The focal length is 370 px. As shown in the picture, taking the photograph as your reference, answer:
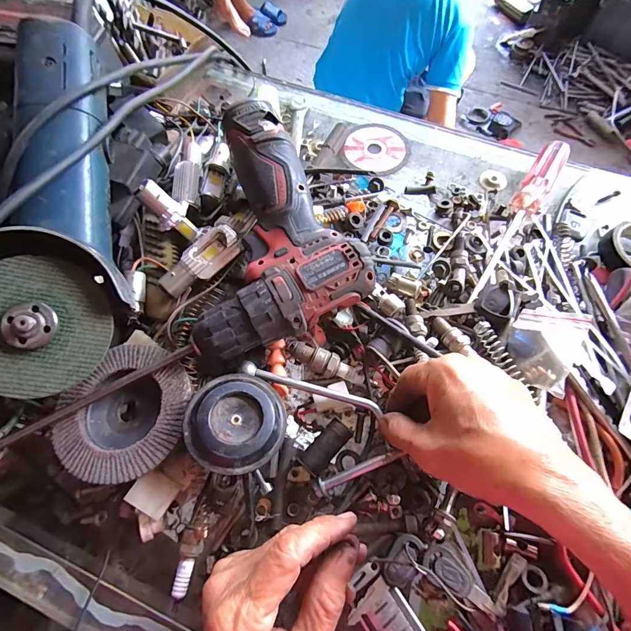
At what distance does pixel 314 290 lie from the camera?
265 mm

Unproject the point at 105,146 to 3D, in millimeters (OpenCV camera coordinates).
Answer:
(-167, -134, 294)

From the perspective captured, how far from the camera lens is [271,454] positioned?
249 millimetres

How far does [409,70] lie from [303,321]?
126.1 cm

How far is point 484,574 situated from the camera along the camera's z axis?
0.25 metres

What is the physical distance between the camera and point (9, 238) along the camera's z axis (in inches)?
8.91

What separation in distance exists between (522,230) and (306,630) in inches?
14.57

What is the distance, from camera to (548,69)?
2014 millimetres

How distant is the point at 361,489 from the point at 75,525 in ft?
0.69

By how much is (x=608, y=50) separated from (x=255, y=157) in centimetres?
271.0

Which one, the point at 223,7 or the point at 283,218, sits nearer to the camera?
the point at 283,218

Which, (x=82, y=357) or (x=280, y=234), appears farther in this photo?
(x=280, y=234)

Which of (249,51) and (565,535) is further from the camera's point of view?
(249,51)

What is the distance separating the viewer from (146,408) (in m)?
0.27

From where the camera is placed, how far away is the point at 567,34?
2030 millimetres

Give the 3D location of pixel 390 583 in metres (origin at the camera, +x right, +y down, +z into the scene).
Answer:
(0.050, 0.178, 0.241)

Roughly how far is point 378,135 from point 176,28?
29.3cm

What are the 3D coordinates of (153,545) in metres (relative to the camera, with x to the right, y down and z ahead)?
(-0.117, 0.166, 0.264)

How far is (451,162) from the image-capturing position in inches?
15.87

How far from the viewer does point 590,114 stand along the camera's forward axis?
189.2 centimetres

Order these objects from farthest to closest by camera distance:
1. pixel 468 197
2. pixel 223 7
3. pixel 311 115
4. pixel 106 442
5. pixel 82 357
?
pixel 223 7, pixel 311 115, pixel 468 197, pixel 106 442, pixel 82 357

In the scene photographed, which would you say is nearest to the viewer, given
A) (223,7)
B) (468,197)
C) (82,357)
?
(82,357)

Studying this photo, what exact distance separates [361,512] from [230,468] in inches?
4.07
